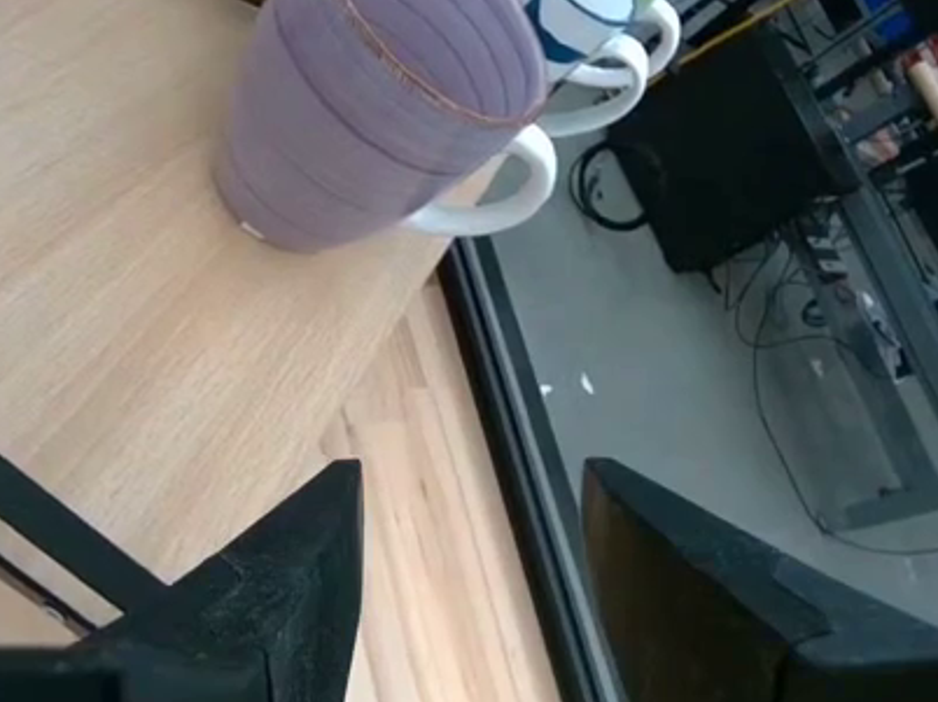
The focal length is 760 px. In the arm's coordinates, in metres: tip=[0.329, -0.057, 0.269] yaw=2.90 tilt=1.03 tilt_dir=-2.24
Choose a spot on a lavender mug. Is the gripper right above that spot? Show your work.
Lavender mug: pixel (393, 85)
Spot straight below the gripper: (157, 639)
Gap right in the picture ≈ 0.006 m
Gap up in the picture ≈ 0.128 m
Picture right, in the arm's axes = (cos(yaw), sin(yaw)) = (cos(2.90), sin(2.90)) = (-0.971, 0.239)
Picture up, in the arm's axes = (-sin(yaw), cos(yaw)) = (-0.239, -0.971)
Move = gap right · picture right + gap up · picture up = 0.006 · (-0.971, 0.239) + 0.128 · (-0.239, -0.971) = (-0.036, -0.123) m
New position = tip + move = (0.329, -0.057) + (-0.036, -0.123) = (0.293, -0.180) m
Length of the move = √((-0.036)² + (-0.123)²) = 0.128 m
Lined up (within 0.02 m)? 0.128 ≥ 0.02, so no
